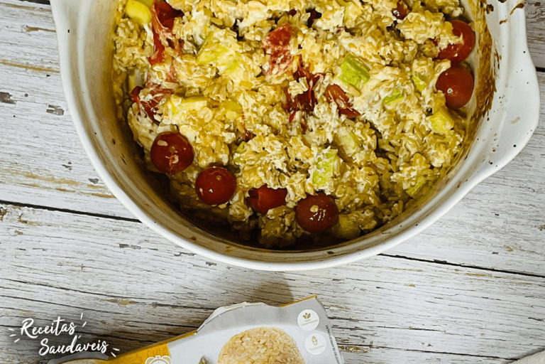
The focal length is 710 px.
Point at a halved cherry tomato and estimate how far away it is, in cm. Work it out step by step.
Location: (171, 153)
Edges: (153, 142), (190, 164)
Size in pixels = sqrt((190 - 153)^2 + (164 - 142)^2) = 43 px
Physical size ≈ 2.4 cm
Depth = focal length * physical size / size in pixels = 710 * 2.4 / 43 = 39.6 cm
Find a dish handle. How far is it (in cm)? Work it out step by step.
Location: (514, 111)
Edges: (490, 174), (524, 32)
Size in pixels = sqrt((524 - 490)^2 + (174 - 32)^2) = 146 px
Physical size ≈ 7.8 cm
Depth = focal length * physical size / size in pixels = 710 * 7.8 / 146 = 37.9 cm
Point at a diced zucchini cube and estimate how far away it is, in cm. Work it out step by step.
Location: (324, 168)
Edges: (317, 188), (331, 149)
Size in pixels = sqrt((331 - 317)^2 + (188 - 149)^2) = 41 px
Physical size ≈ 2.4 cm
Depth = focal length * physical size / size in pixels = 710 * 2.4 / 41 = 41.6 cm
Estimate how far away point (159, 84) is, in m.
0.414
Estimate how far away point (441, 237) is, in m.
0.477
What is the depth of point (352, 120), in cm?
42.3
